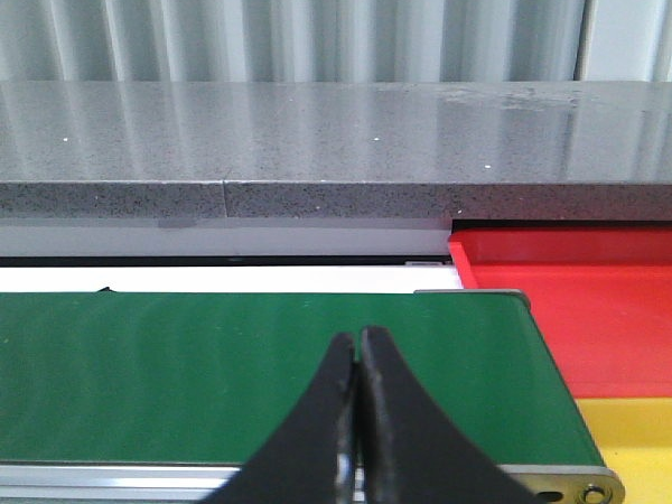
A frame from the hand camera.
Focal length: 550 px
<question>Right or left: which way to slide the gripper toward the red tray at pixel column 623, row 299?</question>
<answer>For the red tray at pixel column 623, row 299, it's right.</answer>
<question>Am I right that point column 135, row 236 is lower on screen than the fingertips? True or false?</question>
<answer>False.</answer>
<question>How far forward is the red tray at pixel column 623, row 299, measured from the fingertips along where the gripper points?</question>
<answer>Around 33.4 cm to go.</answer>
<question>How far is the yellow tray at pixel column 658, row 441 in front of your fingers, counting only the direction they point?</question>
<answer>The yellow tray at pixel column 658, row 441 is 16.4 cm ahead.</answer>
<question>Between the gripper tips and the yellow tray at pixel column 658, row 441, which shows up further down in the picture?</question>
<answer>The yellow tray at pixel column 658, row 441 is further down in the picture.</answer>
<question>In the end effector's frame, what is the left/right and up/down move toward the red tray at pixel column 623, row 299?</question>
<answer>It's 23.6 cm right and 16.5 cm down.</answer>
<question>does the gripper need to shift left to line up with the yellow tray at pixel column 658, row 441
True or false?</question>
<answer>False</answer>
